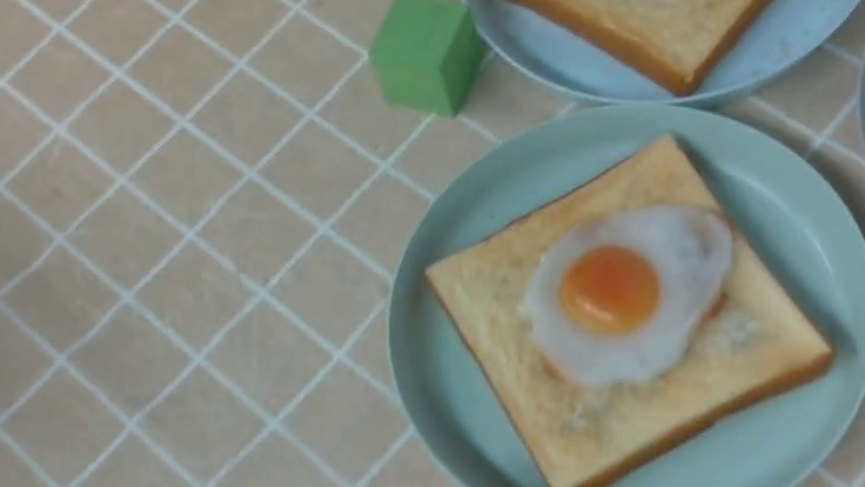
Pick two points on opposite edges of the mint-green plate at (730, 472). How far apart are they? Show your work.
Actual size ~ 18.5 cm
Edges: (419, 224), (851, 419)
Apparent size = sqrt((851 - 419)**2 + (419 - 224)**2) = 474 px
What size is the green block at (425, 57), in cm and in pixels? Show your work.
Actual size ~ 4.7 cm
Edges: (413, 109), (439, 0)
Apparent size = sqrt((439 - 413)**2 + (109 - 0)**2) = 112 px
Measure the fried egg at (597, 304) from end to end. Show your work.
Actual size ~ 7.5 cm
Edges: (529, 319), (725, 277)
Apparent size = sqrt((725 - 529)**2 + (319 - 277)**2) = 200 px
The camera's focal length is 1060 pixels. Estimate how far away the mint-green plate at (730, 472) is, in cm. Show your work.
Depth = focal length * actual size / apparent size = 1060 * 18.5 / 474 = 41.4 cm
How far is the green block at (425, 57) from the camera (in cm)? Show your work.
Depth = focal length * actual size / apparent size = 1060 * 4.7 / 112 = 44.5 cm
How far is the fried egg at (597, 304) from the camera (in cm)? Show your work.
Depth = focal length * actual size / apparent size = 1060 * 7.5 / 200 = 39.8 cm
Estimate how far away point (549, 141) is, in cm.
44.6
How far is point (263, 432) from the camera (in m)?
0.437
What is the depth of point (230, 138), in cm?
49.6
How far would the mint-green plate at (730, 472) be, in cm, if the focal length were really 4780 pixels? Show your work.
Depth = focal length * actual size / apparent size = 4780 * 18.5 / 474 = 186.6 cm
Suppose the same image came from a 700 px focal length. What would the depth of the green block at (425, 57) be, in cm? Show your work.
Depth = focal length * actual size / apparent size = 700 * 4.7 / 112 = 29.4 cm
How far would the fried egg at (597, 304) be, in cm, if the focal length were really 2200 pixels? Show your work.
Depth = focal length * actual size / apparent size = 2200 * 7.5 / 200 = 82.5 cm
